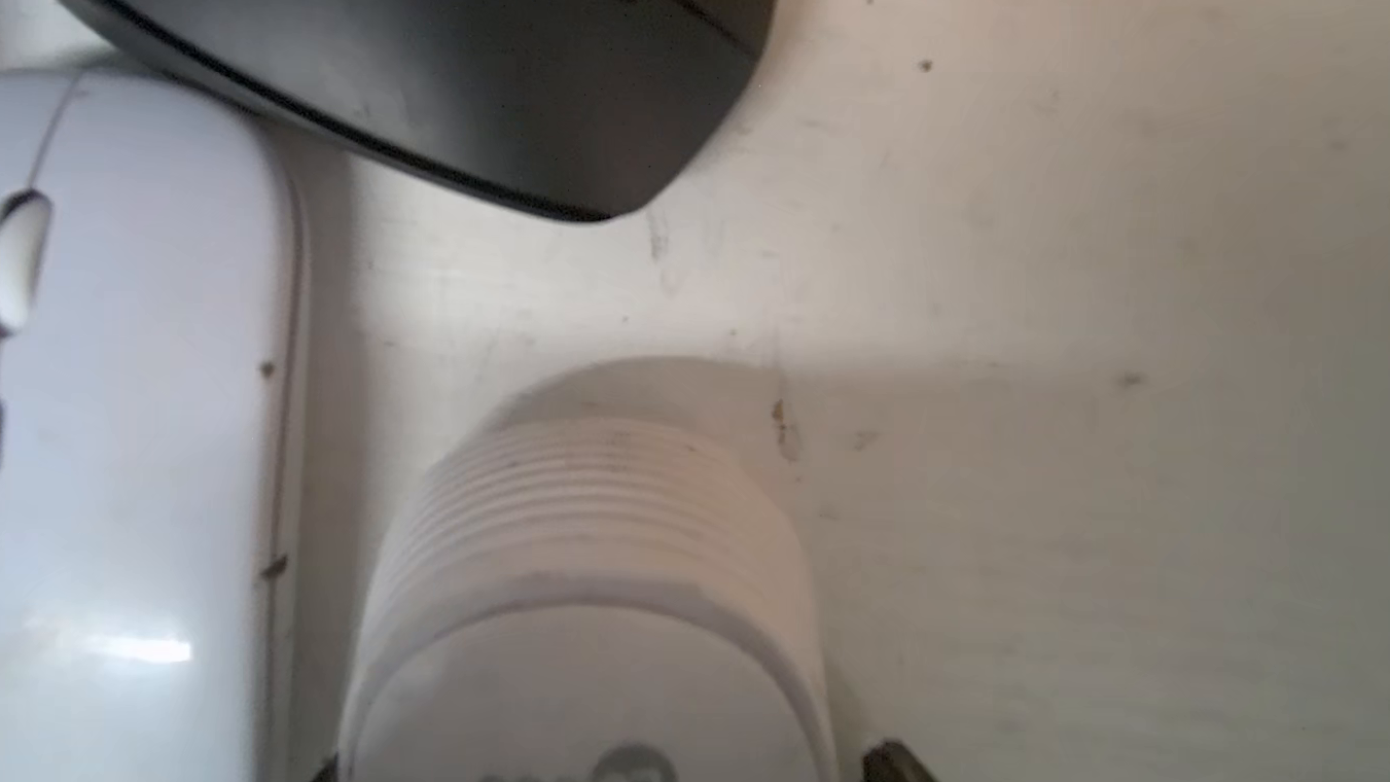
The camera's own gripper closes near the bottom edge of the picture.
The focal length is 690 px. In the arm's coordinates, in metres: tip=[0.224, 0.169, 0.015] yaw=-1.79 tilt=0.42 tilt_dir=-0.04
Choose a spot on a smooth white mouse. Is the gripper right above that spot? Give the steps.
Smooth white mouse: at (48, 500)
Where the gripper would land: (628, 781)
Offset right in the image ≈ -0.064 m
Offset up in the image ≈ 0.039 m
Image right, in the arm's axes = (cos(yaw), sin(yaw)) = (cos(-1.79), sin(-1.79)) = (-0.217, -0.976)
Image up, in the arm's axes = (-sin(yaw), cos(yaw)) = (0.976, -0.217)
Move = offset right × image right + offset up × image up = -0.064 × (-0.217, -0.976) + 0.039 × (0.976, -0.217) = (0.052, 0.054) m
New position = tip + move = (0.224, 0.169) + (0.052, 0.054) = (0.276, 0.223) m
Length of the move = √(0.052² + 0.054²) = 0.075 m
Lined up (within 0.02 m)? 0.075 ≥ 0.02, so no
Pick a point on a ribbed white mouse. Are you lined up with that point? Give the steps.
Ribbed white mouse: at (595, 682)
Where the gripper would land: (628, 781)
Offset right in the image ≈ -0.002 m
Offset up in the image ≈ 0.023 m
Image right, in the arm's axes = (cos(yaw), sin(yaw)) = (cos(-1.79), sin(-1.79)) = (-0.217, -0.976)
Image up, in the arm's axes = (-sin(yaw), cos(yaw)) = (0.976, -0.217)
Move = offset right × image right + offset up × image up = -0.002 × (-0.217, -0.976) + 0.023 × (0.976, -0.217) = (0.023, -0.003) m
New position = tip + move = (0.224, 0.169) + (0.023, -0.003) = (0.247, 0.166) m
Length of the move = √(0.023² + (-0.003)²) = 0.023 m
Lined up (within 0.02 m)? 0.023 ≥ 0.02, so no
